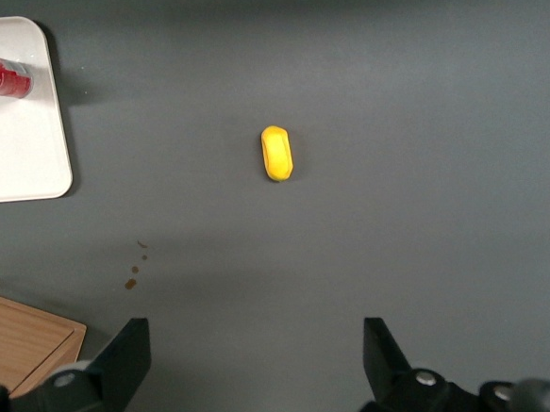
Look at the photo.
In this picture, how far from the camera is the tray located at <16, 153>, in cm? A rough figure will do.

~56 centimeters

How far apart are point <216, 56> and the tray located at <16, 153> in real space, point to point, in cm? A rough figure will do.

~35 centimeters

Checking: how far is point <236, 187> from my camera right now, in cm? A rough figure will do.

~58 centimeters

